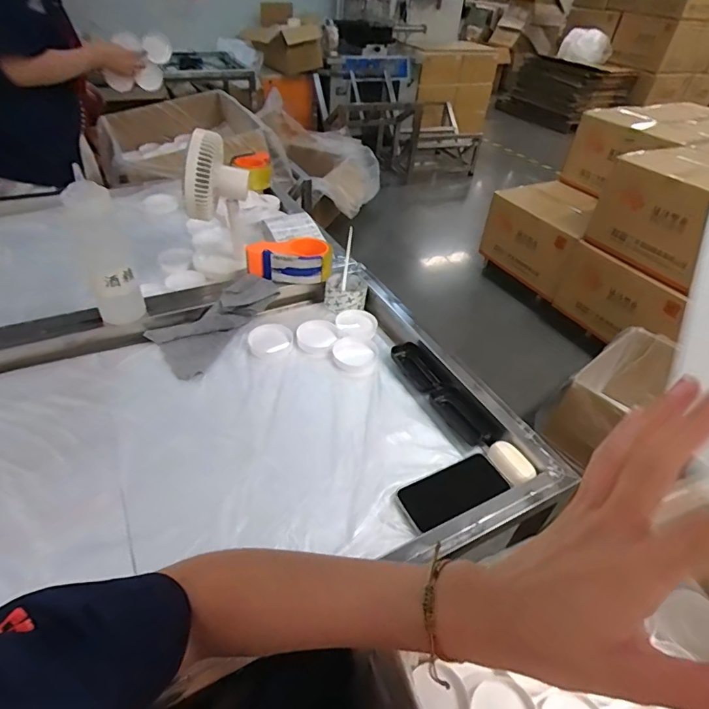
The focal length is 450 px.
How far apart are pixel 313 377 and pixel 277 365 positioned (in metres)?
0.068

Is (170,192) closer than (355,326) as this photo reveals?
No

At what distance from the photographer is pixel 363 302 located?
2.961 feet

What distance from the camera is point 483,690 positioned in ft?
1.787

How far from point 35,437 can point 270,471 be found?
1.069 feet

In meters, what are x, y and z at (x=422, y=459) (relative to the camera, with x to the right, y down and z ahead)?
(0.095, 0.147, 0.639)

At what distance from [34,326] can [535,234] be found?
2.014 metres

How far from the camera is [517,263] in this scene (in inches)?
89.53

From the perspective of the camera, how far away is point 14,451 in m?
0.597

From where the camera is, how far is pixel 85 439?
630mm

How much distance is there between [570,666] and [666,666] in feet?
0.137

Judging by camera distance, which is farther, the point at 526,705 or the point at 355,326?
the point at 355,326

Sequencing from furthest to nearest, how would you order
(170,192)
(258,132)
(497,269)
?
(497,269), (258,132), (170,192)

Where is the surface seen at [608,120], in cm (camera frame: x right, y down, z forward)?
(119.5, -110.0, 213.7)

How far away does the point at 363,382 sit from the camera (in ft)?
2.498

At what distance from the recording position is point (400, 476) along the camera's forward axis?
0.611m

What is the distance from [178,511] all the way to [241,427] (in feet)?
0.491

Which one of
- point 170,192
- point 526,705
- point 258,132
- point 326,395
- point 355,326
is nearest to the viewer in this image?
point 526,705

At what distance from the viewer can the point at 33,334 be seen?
73.2 cm

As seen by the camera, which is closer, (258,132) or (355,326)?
(355,326)

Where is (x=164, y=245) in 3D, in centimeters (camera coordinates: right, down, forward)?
(-47.5, -27.4, 113.8)

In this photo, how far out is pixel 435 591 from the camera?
262mm

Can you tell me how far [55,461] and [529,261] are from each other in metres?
2.110
